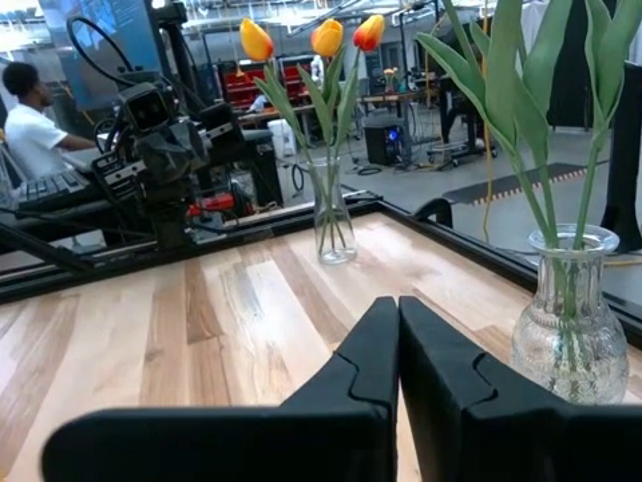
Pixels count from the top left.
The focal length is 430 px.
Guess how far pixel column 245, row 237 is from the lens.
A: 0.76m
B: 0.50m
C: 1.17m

A

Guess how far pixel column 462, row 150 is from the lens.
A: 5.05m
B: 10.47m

A

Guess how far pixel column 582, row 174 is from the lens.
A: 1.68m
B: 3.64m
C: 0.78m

B

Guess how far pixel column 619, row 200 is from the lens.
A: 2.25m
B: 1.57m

A

